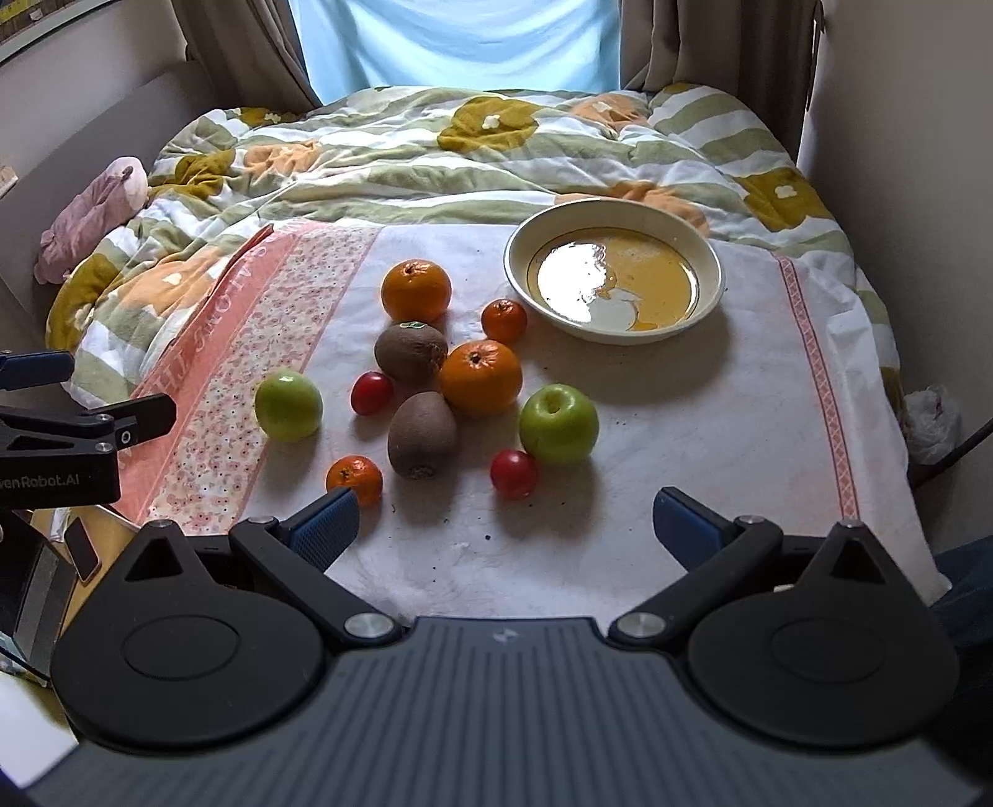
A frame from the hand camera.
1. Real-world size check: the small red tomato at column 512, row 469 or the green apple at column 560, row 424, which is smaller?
The small red tomato
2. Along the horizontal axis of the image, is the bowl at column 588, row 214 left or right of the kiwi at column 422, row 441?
Right
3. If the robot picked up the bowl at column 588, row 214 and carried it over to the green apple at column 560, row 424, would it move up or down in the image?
Down
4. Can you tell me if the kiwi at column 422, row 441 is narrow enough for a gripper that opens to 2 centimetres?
No
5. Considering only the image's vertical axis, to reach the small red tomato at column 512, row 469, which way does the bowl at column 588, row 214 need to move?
Down
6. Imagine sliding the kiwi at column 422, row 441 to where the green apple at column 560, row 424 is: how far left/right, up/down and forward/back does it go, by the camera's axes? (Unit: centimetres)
8.8 centimetres to the right, then 1.2 centimetres up, then 1.3 centimetres back
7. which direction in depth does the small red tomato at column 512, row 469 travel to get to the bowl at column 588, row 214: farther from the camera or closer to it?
Farther
